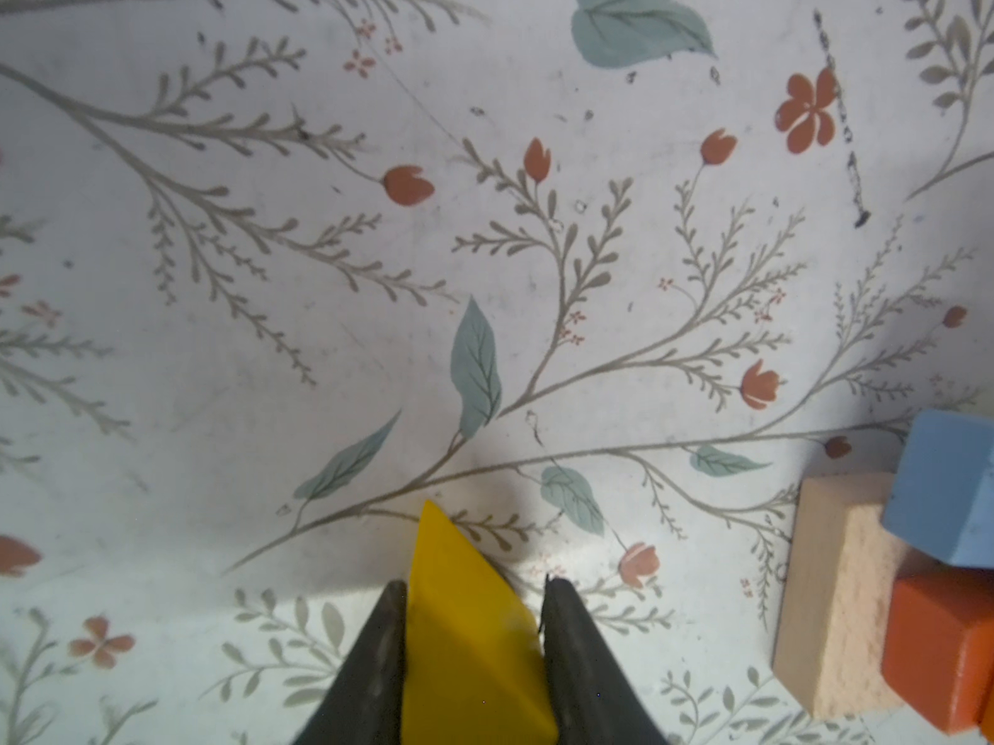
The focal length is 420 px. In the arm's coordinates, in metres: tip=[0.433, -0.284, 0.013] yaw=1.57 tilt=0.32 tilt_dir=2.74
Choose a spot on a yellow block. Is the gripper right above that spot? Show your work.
Yellow block: pixel (470, 636)
Spot straight below the gripper: (480, 608)
Error right in the image ~ -0.004 m
Error up in the image ~ 0.007 m, ignoring height (the point only appears below the landing spot because of the viewpoint)
Image right, in the arm's axes = (cos(yaw), sin(yaw)) = (cos(1.57), sin(1.57)) = (0.001, 1.000)
Image up, in the arm's axes = (-sin(yaw), cos(yaw)) = (-1.000, 0.001)
Move = error right * image right + error up * image up = -0.004 * (0.001, 1.000) + 0.007 * (-1.000, 0.001) = (-0.007, -0.004) m
Goal = tip + move = (0.433, -0.284) + (-0.007, -0.004) = (0.426, -0.288) m
Distance to move = sqrt((-0.007)**2 + (-0.004)**2) = 0.008 m
Lined up (within 0.02 m)? 0.008 < 0.02, so yes
